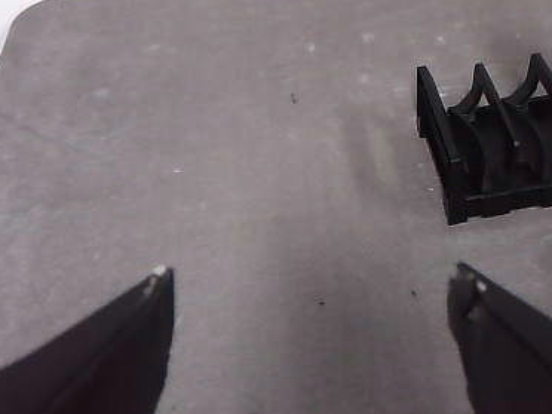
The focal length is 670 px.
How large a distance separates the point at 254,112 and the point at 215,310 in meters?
0.232

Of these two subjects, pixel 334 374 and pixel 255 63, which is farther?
pixel 255 63

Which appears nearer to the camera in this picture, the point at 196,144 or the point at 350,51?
the point at 196,144

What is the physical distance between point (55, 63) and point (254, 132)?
28.6cm

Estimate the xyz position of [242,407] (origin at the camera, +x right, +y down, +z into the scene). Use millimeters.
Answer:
(-23, 142, 496)

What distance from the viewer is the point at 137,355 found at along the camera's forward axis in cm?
11.1

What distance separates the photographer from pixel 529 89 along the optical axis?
1.957 ft

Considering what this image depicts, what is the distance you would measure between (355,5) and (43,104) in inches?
14.74

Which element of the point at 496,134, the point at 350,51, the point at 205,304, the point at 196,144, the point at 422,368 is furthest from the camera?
the point at 350,51

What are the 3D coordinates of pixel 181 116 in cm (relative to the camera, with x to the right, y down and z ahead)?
(-9.9, -9.5, 70.6)

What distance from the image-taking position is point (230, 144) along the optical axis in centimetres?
66.9

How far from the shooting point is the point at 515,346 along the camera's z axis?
0.099m

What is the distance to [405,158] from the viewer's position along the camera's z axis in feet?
2.043

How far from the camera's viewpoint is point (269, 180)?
631 millimetres

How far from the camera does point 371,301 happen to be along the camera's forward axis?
21.00 inches

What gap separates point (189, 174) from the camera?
2.140 ft

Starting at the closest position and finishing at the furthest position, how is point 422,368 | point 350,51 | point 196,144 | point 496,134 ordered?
point 422,368 → point 496,134 → point 196,144 → point 350,51

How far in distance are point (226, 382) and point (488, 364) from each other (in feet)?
1.374

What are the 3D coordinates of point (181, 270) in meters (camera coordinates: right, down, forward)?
(-0.079, 0.053, 0.581)

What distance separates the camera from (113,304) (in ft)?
0.378

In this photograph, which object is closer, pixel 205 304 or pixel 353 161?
pixel 205 304

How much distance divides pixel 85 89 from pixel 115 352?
0.703 meters

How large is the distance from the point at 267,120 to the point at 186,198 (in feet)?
0.394
